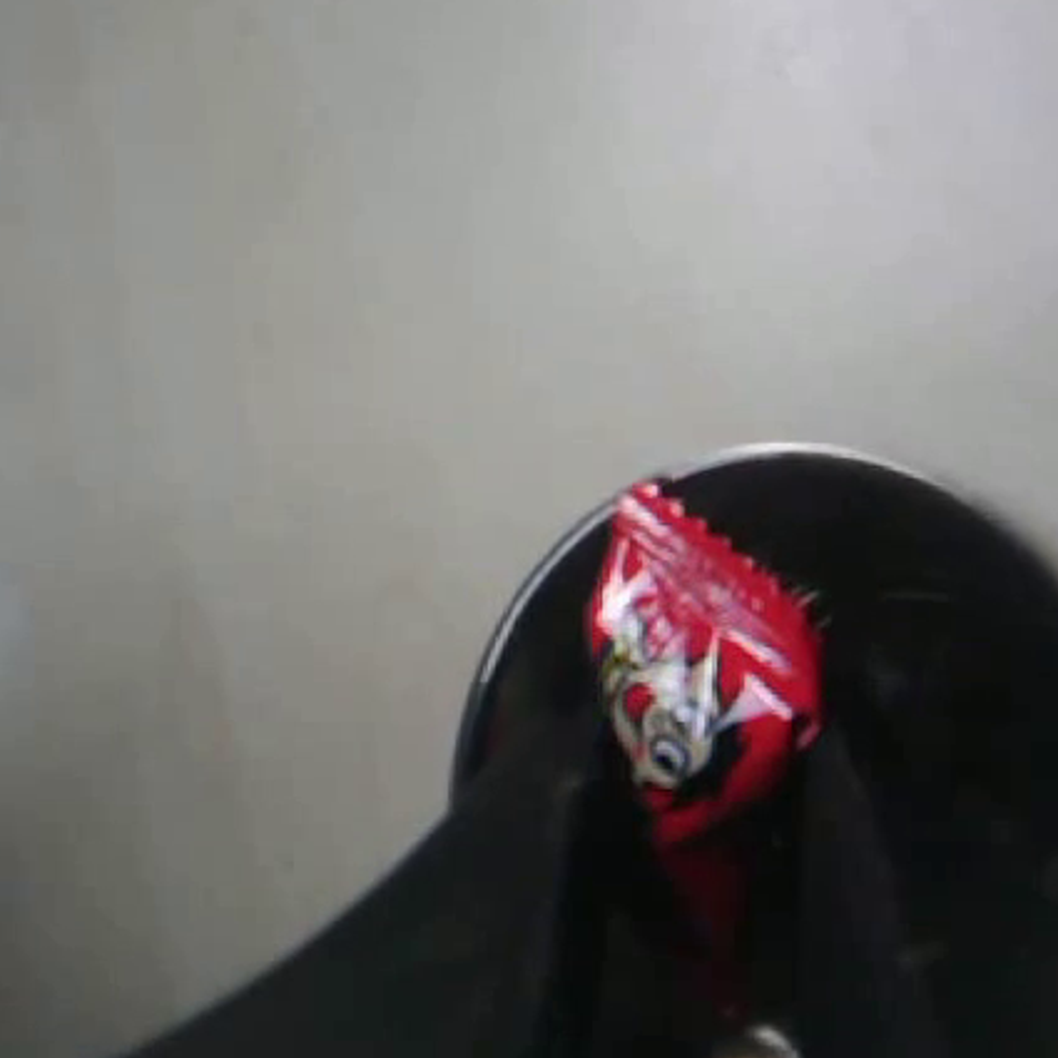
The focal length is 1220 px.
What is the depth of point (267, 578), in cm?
23.6
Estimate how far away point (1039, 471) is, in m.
0.185
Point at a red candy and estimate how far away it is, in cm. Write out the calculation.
Pixel: (703, 646)
Endpoints: (604, 685), (800, 606)
Size in pixels = sqrt((800 - 604)**2 + (685 - 606)**2) = 211 px
Physical size ~ 1.7 cm
Depth = focal length * physical size / size in pixels = 1220 * 1.7 / 211 = 9.8 cm
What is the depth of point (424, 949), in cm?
6.6
